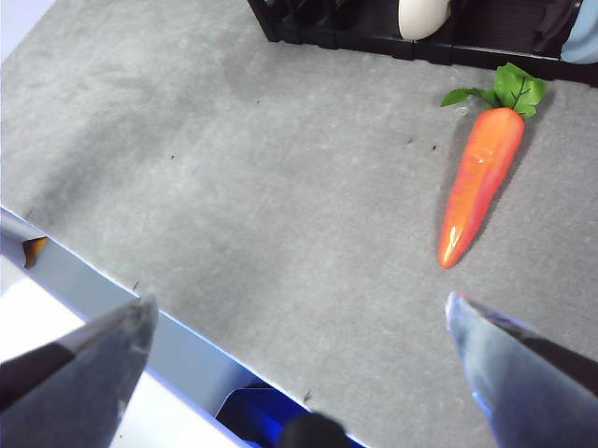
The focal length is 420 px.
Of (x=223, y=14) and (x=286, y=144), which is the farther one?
(x=223, y=14)

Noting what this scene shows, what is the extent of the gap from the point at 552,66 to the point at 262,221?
0.302 meters

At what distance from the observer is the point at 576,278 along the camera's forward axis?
0.311m

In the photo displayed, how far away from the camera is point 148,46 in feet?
2.054

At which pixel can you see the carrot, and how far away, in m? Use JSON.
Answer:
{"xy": [481, 182], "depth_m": 0.339}

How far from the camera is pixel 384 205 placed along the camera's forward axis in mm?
387

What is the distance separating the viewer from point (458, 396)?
305 mm

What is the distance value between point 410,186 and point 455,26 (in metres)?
0.173

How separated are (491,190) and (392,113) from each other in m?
0.136

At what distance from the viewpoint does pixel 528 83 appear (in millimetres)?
358

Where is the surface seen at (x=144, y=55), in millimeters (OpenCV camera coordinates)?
(-236, -244, 618)

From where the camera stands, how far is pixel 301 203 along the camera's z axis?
1.368 ft

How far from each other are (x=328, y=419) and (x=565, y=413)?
0.048m

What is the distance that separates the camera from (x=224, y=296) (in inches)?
15.82

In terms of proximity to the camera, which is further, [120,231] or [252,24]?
[252,24]

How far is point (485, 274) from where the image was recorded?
0.334 m

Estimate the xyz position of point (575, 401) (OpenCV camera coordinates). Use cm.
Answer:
(5.2, 3.5, 8.2)

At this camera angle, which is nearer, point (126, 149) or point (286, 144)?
point (286, 144)
